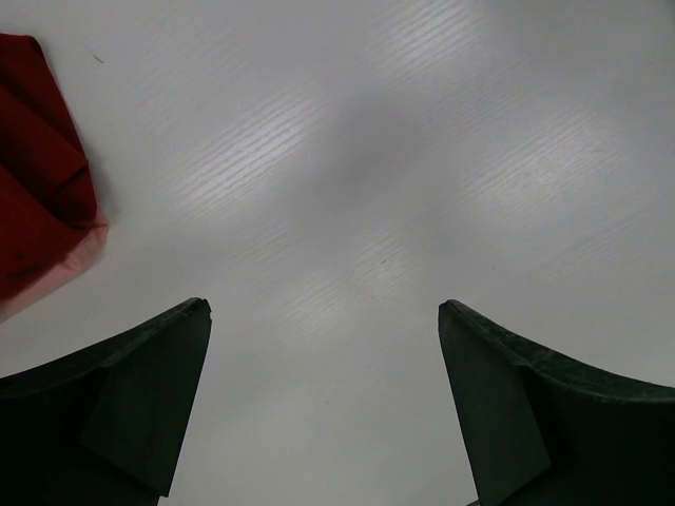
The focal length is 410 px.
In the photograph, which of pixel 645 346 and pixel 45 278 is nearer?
pixel 45 278

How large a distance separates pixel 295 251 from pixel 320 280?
0.092ft

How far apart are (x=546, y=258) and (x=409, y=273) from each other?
0.333ft

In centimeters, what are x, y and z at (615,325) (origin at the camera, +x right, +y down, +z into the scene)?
(21.5, 5.2, 31.9)

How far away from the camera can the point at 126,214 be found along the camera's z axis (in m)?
0.28

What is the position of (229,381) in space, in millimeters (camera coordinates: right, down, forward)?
(-87, 96, 322)

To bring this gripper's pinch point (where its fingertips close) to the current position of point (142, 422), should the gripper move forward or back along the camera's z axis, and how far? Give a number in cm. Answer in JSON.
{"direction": "back", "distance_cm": 5.0}

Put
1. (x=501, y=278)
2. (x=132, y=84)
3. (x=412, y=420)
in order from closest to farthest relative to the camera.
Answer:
(x=132, y=84) → (x=501, y=278) → (x=412, y=420)

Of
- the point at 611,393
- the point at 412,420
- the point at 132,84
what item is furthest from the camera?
the point at 412,420

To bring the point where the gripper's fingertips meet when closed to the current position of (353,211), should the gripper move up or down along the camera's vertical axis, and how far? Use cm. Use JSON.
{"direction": "up", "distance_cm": 4.9}

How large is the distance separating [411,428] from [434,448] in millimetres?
29

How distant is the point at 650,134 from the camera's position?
0.28 m

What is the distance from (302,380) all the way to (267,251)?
0.11 meters

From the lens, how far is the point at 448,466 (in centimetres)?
35.2

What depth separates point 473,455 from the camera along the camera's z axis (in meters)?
0.11

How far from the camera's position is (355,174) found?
0.920ft

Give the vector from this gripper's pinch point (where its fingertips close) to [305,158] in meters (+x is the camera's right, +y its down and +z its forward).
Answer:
(-0.018, -0.083, 0.127)

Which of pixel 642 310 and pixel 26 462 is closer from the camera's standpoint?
pixel 26 462

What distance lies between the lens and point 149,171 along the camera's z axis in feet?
0.91

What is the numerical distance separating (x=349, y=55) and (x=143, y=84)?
132mm

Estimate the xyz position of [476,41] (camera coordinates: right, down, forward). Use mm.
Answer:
(86, -138, 259)

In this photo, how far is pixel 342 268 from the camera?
29.9cm

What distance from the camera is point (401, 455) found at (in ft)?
1.14

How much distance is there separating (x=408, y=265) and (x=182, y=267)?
16.2 cm

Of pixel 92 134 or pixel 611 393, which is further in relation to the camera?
pixel 92 134

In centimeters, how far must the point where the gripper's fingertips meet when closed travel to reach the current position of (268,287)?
15.9

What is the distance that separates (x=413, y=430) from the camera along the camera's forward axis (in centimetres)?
34.1
